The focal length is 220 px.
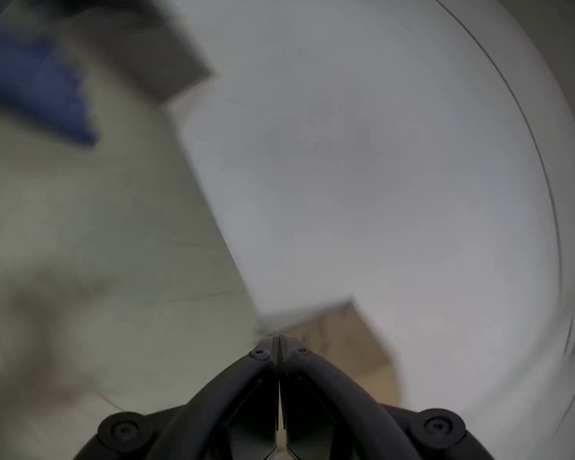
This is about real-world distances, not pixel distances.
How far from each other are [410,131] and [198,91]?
4.283 ft

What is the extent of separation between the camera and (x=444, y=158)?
1101mm

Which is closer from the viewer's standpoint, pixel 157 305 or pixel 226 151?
pixel 157 305

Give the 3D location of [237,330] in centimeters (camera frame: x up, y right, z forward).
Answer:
(-45.0, -22.2, 91.2)

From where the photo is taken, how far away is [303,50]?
1.143m

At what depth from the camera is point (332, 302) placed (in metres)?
1.101

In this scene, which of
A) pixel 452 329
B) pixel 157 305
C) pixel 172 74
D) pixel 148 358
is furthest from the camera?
pixel 452 329

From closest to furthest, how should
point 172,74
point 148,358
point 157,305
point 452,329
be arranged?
point 148,358, point 157,305, point 172,74, point 452,329

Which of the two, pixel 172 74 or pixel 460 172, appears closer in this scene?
pixel 172 74

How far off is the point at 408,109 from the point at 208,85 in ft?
4.047

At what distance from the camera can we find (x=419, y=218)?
1096 millimetres

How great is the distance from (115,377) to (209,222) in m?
0.854

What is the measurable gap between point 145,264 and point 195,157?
34.21 inches

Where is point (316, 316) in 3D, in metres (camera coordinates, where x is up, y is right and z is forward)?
(-0.453, 0.156, 1.101)

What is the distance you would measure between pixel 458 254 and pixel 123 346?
5.084 ft

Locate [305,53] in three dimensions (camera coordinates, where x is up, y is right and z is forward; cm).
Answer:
(114.3, 12.1, 114.2)

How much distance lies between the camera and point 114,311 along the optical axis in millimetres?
311

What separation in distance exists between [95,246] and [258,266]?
853 millimetres

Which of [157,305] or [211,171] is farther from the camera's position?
[211,171]

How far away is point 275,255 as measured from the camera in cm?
112.2

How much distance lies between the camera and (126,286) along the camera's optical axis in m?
0.367

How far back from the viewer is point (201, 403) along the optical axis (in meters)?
0.051

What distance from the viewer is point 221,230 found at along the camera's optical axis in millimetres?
1131
